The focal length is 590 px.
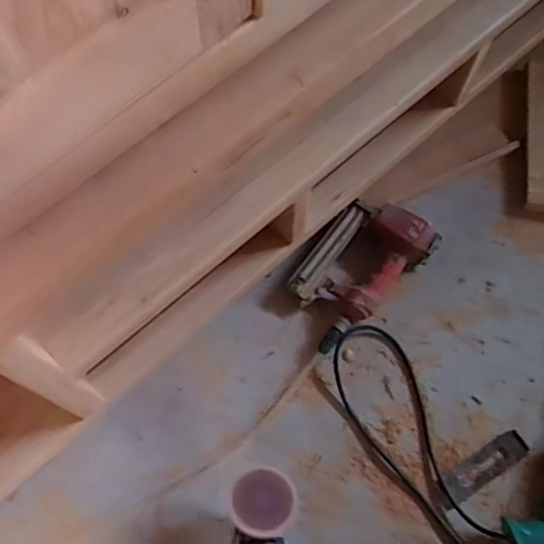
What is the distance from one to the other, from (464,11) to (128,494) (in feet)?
2.766

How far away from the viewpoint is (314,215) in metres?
0.925

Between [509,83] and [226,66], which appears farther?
[509,83]

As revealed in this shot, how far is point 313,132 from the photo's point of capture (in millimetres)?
766

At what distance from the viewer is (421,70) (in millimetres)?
811

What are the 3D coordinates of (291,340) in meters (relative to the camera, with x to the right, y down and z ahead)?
(0.030, 0.107, 0.906)

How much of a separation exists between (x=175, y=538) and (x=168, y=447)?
0.125 meters

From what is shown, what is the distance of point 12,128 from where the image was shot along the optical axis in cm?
36.4

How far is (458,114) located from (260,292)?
0.487 m

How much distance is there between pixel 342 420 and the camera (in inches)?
33.66

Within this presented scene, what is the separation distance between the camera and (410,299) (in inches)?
37.66

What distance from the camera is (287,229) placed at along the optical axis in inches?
34.04

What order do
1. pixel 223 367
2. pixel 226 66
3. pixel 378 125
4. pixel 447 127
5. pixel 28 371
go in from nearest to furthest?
1. pixel 226 66
2. pixel 28 371
3. pixel 378 125
4. pixel 223 367
5. pixel 447 127

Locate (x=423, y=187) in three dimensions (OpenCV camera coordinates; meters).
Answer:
(0.273, -0.151, 1.054)

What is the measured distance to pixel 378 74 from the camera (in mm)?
791

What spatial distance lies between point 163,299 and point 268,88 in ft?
0.984

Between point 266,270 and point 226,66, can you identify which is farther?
point 266,270

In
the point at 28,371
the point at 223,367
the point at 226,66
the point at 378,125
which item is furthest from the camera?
the point at 223,367

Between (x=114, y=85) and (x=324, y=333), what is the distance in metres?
0.578

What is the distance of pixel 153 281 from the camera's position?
0.703 meters

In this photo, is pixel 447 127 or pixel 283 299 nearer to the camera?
pixel 283 299

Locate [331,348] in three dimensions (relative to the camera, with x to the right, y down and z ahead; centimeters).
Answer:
(9.0, 11.7, 88.8)

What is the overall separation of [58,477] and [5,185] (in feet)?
1.954
